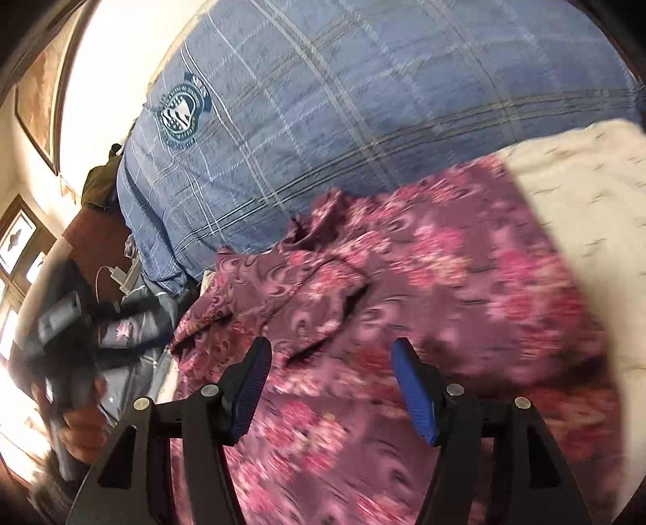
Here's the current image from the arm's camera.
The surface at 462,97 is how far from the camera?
0.168 meters
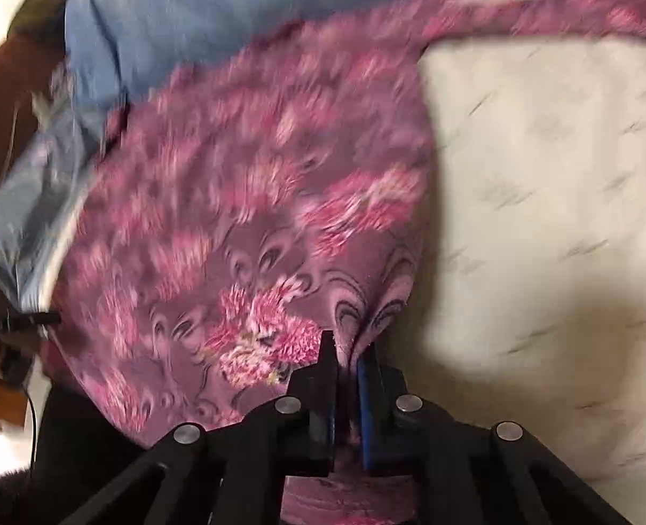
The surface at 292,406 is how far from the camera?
0.082 meters
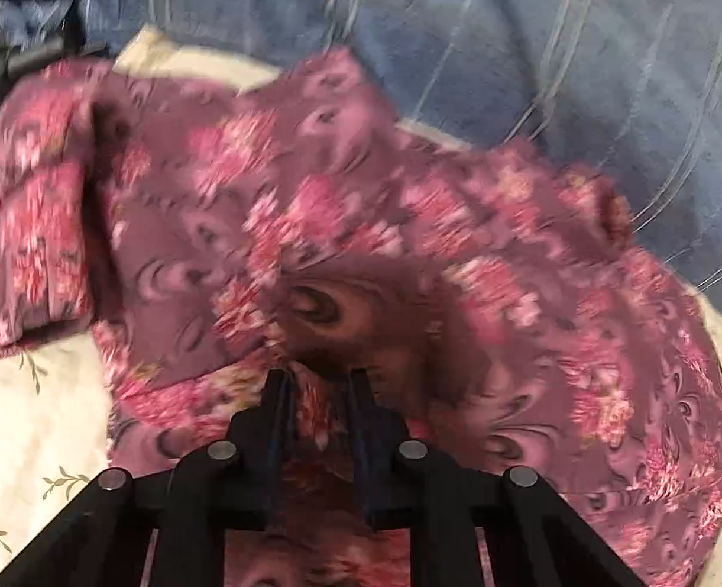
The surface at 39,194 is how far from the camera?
0.088 meters
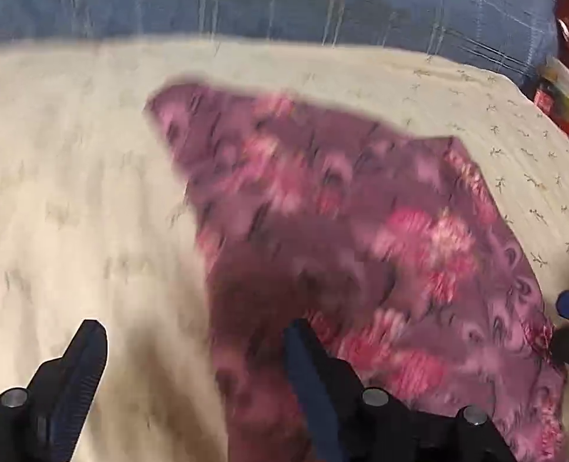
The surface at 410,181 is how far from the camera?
0.207 meters
